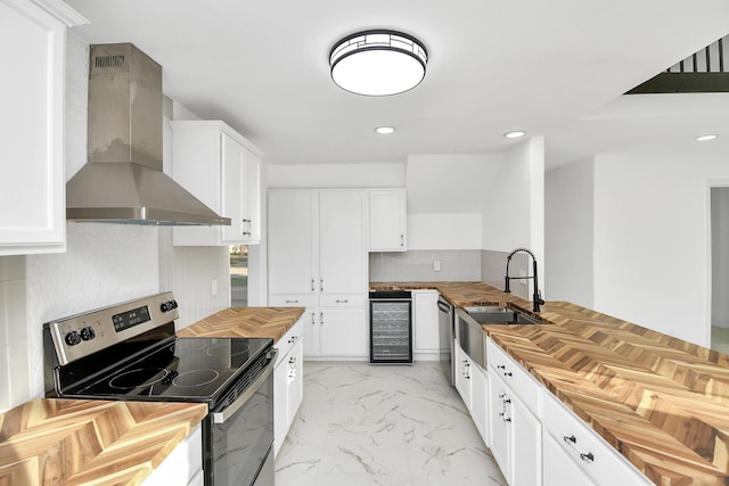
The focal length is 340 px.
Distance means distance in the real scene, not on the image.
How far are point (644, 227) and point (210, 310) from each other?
4.25 metres

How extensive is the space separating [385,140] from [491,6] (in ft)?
6.14

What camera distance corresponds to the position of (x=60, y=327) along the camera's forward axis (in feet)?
4.21

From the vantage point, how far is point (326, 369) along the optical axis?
384 cm

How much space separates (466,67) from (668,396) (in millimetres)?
1620

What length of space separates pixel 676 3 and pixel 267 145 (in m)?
2.85

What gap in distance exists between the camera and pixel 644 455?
0.88 metres

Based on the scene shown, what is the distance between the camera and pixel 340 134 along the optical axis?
2.95 meters

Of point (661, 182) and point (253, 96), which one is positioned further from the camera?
point (661, 182)

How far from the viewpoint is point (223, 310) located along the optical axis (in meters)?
2.83

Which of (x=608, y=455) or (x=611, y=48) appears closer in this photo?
(x=608, y=455)

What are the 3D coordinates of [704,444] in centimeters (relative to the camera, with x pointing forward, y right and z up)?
(91, 90, -53)

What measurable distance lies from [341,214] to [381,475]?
2630 mm

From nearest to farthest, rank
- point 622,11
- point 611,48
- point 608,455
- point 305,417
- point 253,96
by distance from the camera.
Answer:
point 608,455, point 622,11, point 611,48, point 253,96, point 305,417

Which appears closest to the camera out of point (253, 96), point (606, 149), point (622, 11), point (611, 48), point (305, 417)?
point (622, 11)

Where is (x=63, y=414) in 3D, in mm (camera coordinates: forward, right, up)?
(1133, -990, -565)

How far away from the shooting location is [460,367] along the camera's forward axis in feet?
9.63

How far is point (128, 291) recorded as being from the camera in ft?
5.69

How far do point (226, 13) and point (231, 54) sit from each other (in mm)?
315

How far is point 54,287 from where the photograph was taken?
1343 millimetres

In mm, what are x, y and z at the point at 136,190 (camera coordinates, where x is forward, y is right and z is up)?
(1323, -877, 201)

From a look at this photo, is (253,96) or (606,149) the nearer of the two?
(253,96)

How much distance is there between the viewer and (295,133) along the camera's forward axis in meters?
2.89
